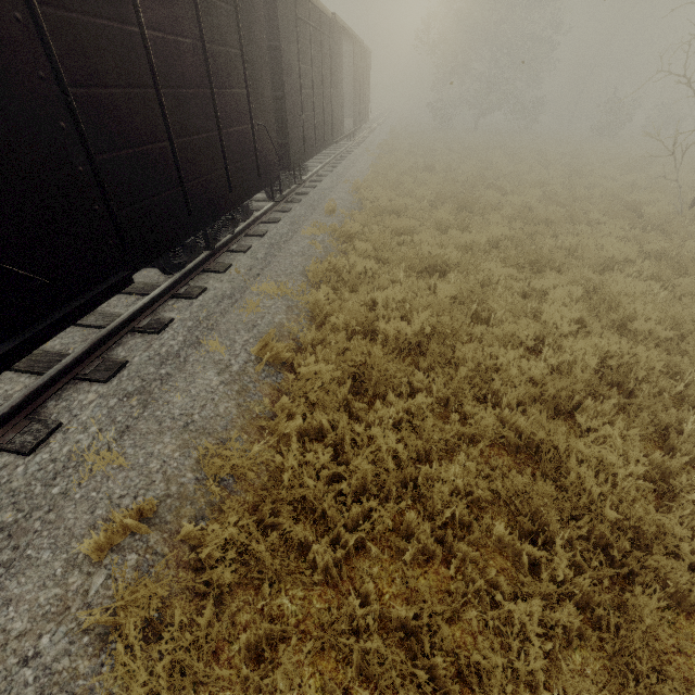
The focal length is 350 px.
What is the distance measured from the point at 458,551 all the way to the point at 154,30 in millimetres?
6239

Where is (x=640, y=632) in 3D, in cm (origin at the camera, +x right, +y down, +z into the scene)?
(193, 188, 229)

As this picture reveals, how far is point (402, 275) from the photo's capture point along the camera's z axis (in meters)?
7.21

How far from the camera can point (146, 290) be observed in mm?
5914

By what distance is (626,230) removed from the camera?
9.28m

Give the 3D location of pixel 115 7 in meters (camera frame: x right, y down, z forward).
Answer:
(-2.22, -3.27, 3.33)

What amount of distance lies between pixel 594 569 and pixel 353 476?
231 centimetres

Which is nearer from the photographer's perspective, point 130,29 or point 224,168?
point 130,29

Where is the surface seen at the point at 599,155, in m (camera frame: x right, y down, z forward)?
(14.13, -10.73, 19.45)

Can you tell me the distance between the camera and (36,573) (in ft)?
8.64

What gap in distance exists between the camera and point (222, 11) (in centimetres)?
511

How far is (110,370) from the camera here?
422 cm

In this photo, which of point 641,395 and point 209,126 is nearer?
point 641,395

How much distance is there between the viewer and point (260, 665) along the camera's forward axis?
261 cm

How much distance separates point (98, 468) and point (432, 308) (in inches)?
193

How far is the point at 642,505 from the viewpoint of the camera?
3.09 metres

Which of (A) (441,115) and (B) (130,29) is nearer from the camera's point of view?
(B) (130,29)

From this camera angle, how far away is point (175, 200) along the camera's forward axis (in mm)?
4461

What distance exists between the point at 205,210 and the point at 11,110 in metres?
2.68

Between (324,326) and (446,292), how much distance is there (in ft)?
7.39

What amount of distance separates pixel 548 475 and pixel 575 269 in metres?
5.31

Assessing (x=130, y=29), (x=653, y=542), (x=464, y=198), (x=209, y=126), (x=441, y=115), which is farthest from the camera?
(x=441, y=115)

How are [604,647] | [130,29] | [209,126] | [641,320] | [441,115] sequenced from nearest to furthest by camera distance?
[604,647], [130,29], [209,126], [641,320], [441,115]
